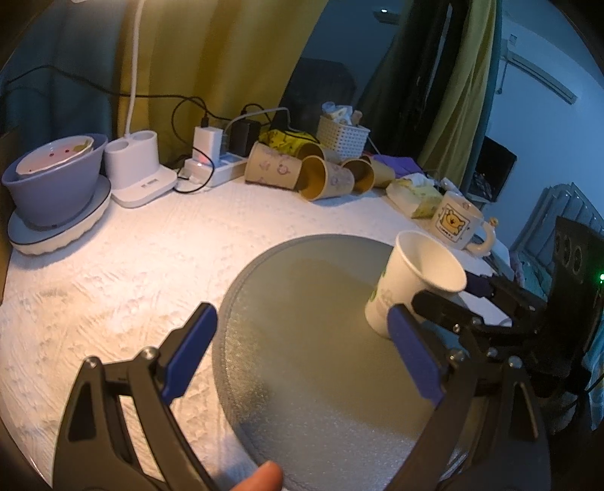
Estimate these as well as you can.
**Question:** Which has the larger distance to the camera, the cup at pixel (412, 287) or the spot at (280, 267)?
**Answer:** the spot at (280, 267)

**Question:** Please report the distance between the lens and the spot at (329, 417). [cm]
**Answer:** 12.7 cm

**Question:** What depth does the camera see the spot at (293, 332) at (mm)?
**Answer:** 179 mm

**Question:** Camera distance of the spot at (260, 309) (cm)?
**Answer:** 18.9 cm

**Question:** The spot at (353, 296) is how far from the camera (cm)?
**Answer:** 22.8 cm

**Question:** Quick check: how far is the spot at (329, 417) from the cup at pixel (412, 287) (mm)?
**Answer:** 110 mm

